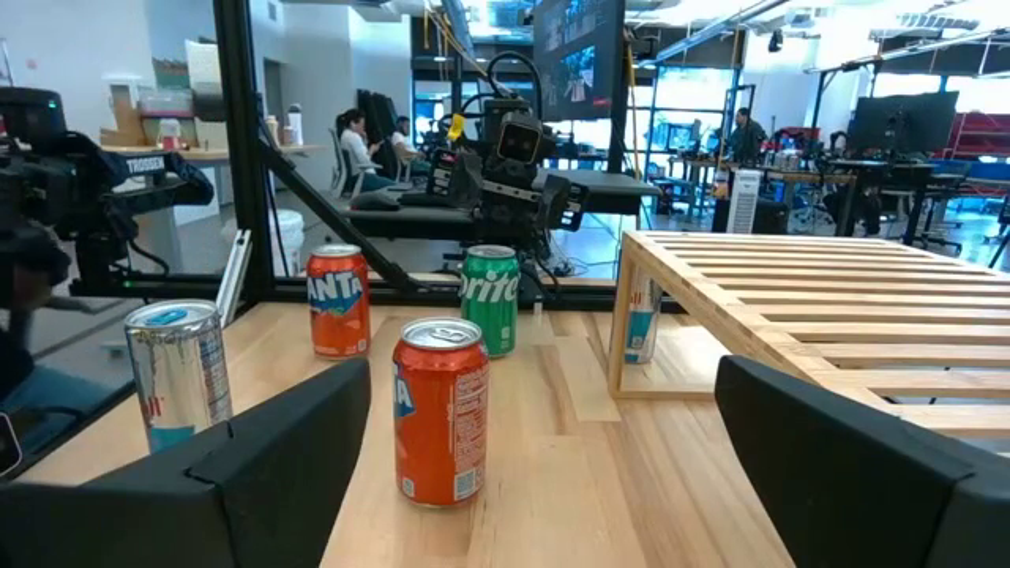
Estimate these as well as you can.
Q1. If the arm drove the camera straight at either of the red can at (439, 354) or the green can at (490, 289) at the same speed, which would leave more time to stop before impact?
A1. The green can

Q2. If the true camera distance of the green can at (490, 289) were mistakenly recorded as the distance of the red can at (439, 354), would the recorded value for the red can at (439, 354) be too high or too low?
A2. Too high

